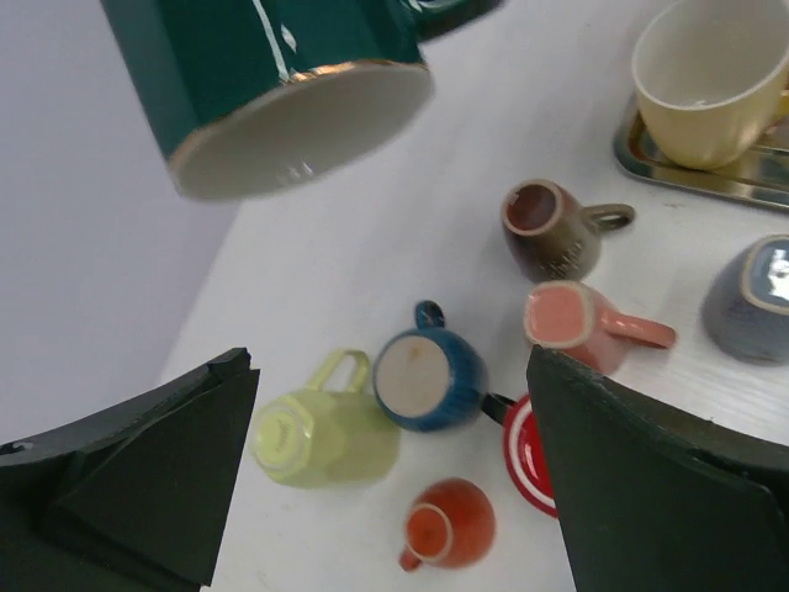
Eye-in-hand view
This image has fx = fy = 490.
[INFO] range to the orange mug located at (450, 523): 33.2 cm
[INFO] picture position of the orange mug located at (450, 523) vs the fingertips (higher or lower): lower
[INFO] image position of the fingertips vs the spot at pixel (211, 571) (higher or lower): higher
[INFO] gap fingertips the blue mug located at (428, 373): 21.4 cm
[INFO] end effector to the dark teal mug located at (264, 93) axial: 3.2 cm
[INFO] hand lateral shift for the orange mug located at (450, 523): 3.8 cm to the right
